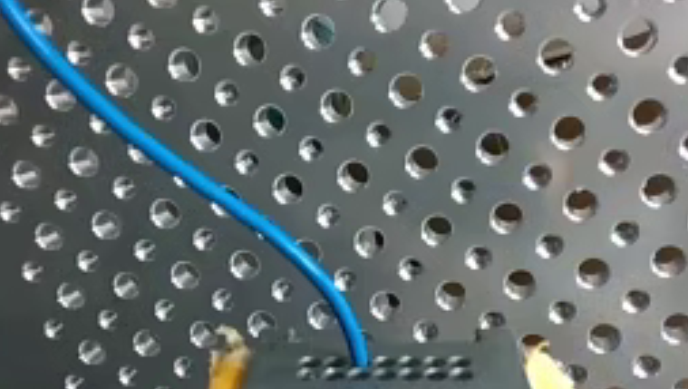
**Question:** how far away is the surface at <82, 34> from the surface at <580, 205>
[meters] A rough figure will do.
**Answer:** around 0.15 meters

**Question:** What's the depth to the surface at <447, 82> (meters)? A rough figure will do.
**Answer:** around 0.22 meters

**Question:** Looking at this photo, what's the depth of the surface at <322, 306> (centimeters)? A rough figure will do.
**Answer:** around 25 centimeters

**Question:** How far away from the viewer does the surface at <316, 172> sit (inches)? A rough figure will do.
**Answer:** around 9 inches

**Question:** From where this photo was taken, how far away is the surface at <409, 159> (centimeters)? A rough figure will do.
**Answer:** around 23 centimeters

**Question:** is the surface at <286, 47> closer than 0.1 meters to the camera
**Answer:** no

